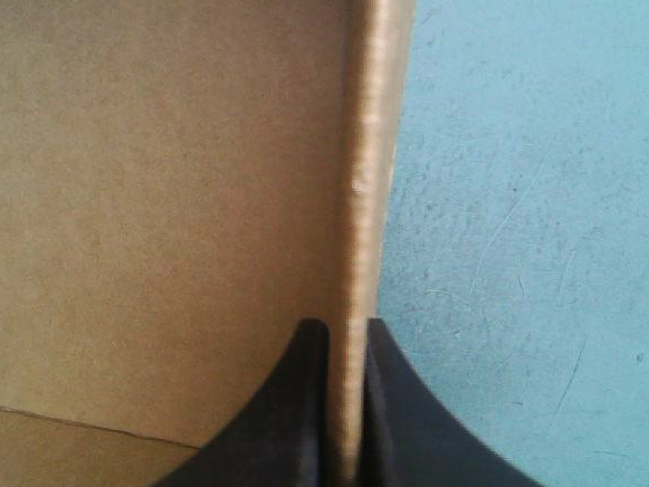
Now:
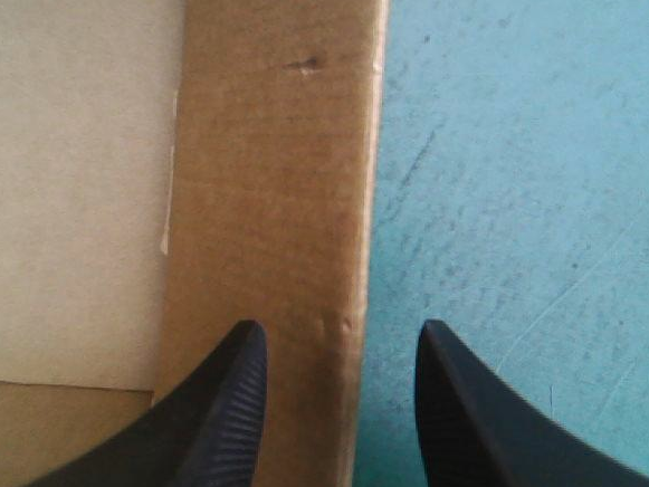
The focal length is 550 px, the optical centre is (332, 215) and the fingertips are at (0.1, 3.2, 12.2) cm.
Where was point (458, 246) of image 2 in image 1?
[431, 189]
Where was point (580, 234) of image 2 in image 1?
[513, 168]
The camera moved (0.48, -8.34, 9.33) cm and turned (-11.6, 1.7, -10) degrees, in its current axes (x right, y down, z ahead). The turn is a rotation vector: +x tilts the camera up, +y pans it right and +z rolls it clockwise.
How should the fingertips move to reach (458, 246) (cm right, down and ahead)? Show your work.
In image 1: (431, 189)
Lens distortion: small
With the camera's turn undone = (431, 189) rotated by (11.6, -1.7, 10) degrees = (430, 93)
Disparity in y = 93 - 246 = -153 px
Pixels from centre = 93 - 215 = -122 px
Depth = (focal length * move down - pixels from centre * move ahead) / disparity = (550 * (-8.34) - (-122) * 9.33) / (-153) = (-4587 - (-1138.26)) / (-153) = -3448.74 / (-153) = 22.5 cm
Right of the camera = (x - centre x) * depth / focal length = (458 - 332) * 22.5 / 550 = 5.2 cm
Down from the camera = (y - centre y) * depth / focal length = (246 - 215) * 22.5 / 550 = 1.3 cm
Offset = (right, down, depth) - fingertips = (5.2, 1.3, 22.5) - (0.1, 3.2, 12.2) = (5.1, -1.9, 10.3) cm
Between the fingers? no
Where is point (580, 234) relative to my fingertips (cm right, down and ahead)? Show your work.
In image 1: (513, 168)
Lens distortion: small
With the camera's turn undone = (513, 168) rotated by (11.6, -1.7, 10) degrees = (516, 86)
Disparity in y = 86 - 234 = -148 px
Pixels from centre = 86 - 215 = -129 px
Depth = (focal length * move down - pixels from centre * move ahead) / disparity = (550 * (-8.34) - (-129) * 9.33) / (-148) = (-4587 - (-1203.57)) / (-148) = -3383.43 / (-148) = 22.9 cm
Right of the camera = (x - centre x) * depth / focal length = (580 - 332) * 22.9 / 550 = 10.3 cm
Down from the camera = (y - centre y) * depth / focal length = (234 - 215) * 22.9 / 550 = 0.8 cm
Offset = (right, down, depth) - fingertips = (10.3, 0.8, 22.9) - (0.1, 3.2, 12.2) = (10.2, -2.4, 10.7) cm
Between the fingers? no
